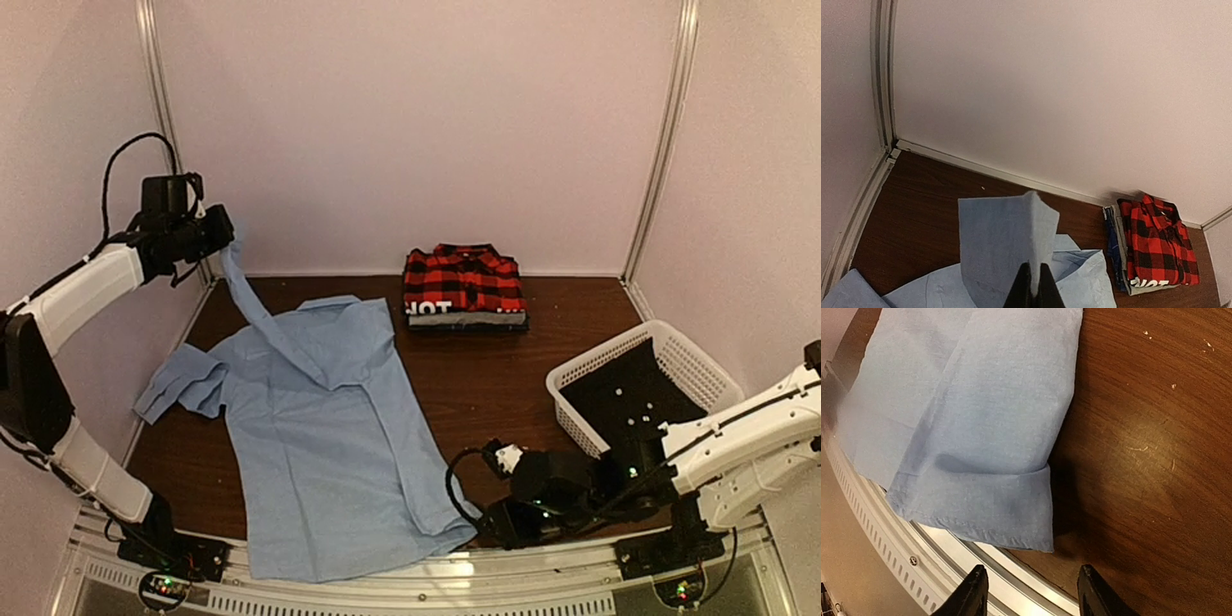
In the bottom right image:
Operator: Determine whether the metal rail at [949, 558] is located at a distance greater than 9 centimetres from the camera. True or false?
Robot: True.
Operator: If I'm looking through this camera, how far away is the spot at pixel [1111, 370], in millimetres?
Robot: 128 millimetres.
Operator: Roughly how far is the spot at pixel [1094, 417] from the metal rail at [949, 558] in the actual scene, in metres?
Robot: 0.156 metres.
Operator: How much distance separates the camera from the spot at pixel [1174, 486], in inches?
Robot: 4.3 inches.
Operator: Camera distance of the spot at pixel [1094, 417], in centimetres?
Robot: 13.1 centimetres.
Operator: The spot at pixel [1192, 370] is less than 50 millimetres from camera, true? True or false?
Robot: False.
